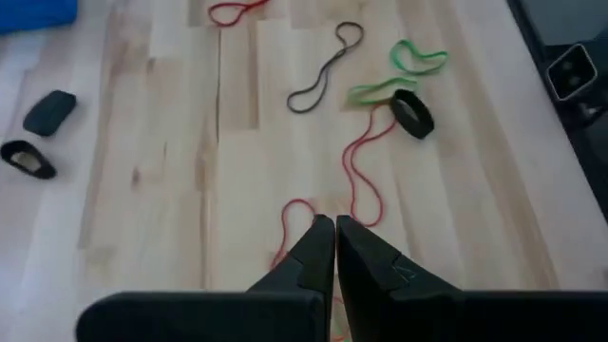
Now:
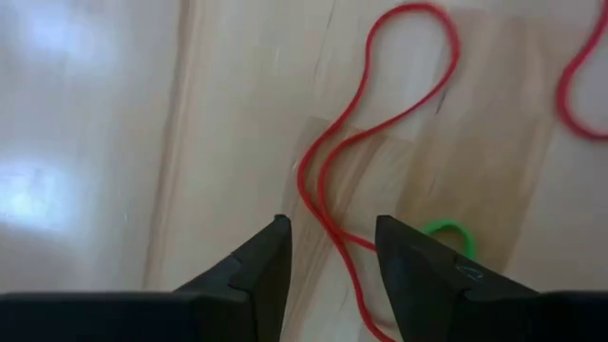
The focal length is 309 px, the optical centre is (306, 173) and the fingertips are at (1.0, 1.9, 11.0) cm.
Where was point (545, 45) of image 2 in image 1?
[341, 200]
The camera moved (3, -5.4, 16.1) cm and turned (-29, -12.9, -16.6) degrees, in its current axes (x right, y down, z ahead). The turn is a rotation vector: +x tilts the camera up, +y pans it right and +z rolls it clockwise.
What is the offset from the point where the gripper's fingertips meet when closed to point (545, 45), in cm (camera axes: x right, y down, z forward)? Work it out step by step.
Same point in image 1: (341, 200)
Lens distortion: small
Corrected for the turn = (341, 200) rotated by (29, 12.9, 16.6) degrees = (436, 56)
Parallax in x = 436 - 545 = -109 px
Pixels from centre = 436 - 306 = 130 px
Depth = (focal length * move right - pixels from centre * move ahead) / parallax = (309 * 3 - 130 * 16.1) / (-109) = (927 - 2093) / (-109) = -1166 / (-109) = 10.7 cm
Right of the camera ≈ 8.4 cm
Down from the camera ≈ -4.5 cm
From the fingertips = (right, down, depth) - fingertips = (8.4, -4.5, 10.7) - (1.0, 1.9, 11.0) = (7.4, -6.4, -0.3) cm
Is that point where the fingertips would close? no
